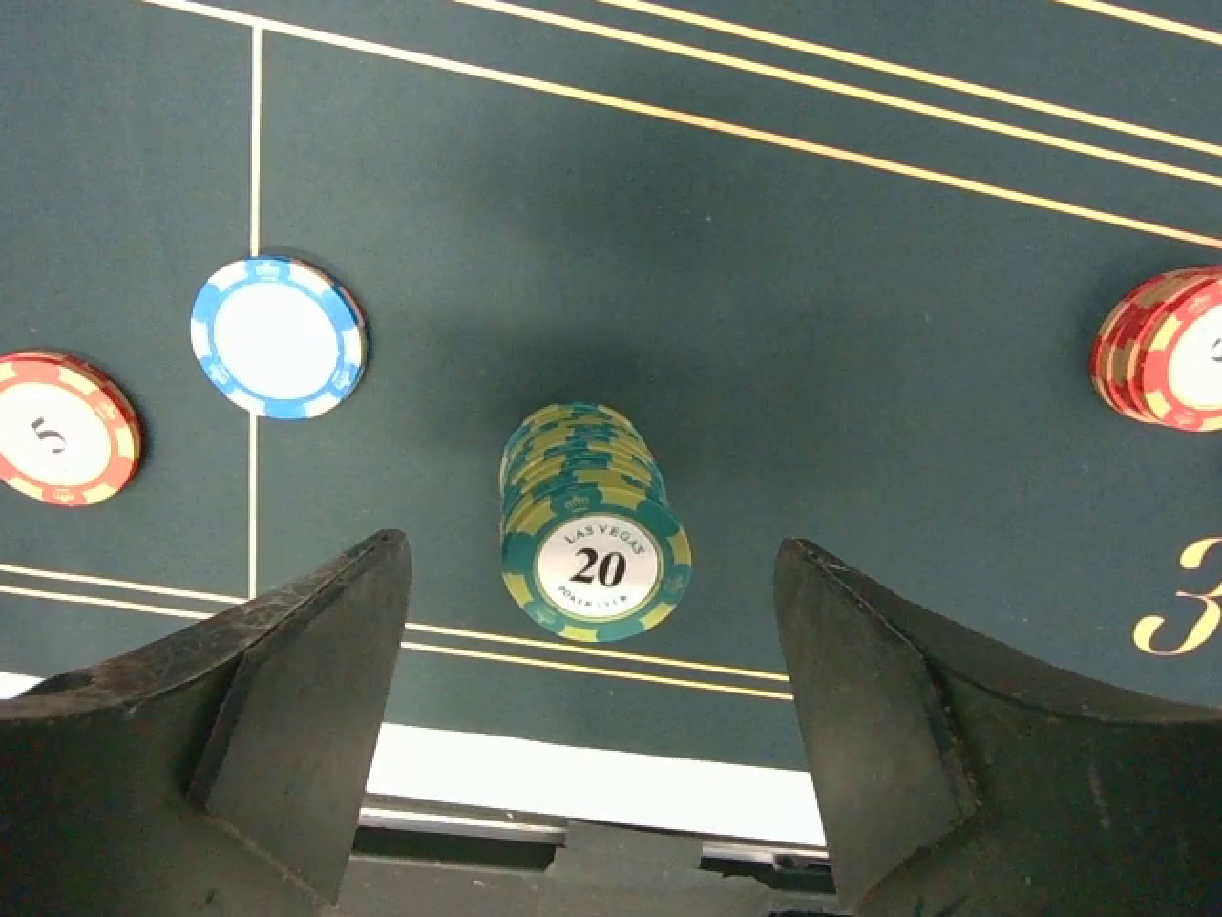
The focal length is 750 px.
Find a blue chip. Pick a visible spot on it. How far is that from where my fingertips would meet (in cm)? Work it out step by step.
Where the fingertips would meet: at (592, 550), depth ≈ 14.9 cm
Blue chip: at (277, 329), depth ≈ 17.6 cm
Forward = object depth - fingertip depth = 17.6 - 14.9 = 2.7 cm
Right of the fingertips ≈ -7.5 cm
Down from the fingertips ≈ -4.8 cm
Straight-line distance = √(forward² + right² + down²) = √(2.7² + (-7.5)² + (-4.8)²) = 9.3 cm
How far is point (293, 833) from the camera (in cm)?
9.4
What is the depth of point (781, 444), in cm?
20.2
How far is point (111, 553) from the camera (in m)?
0.21
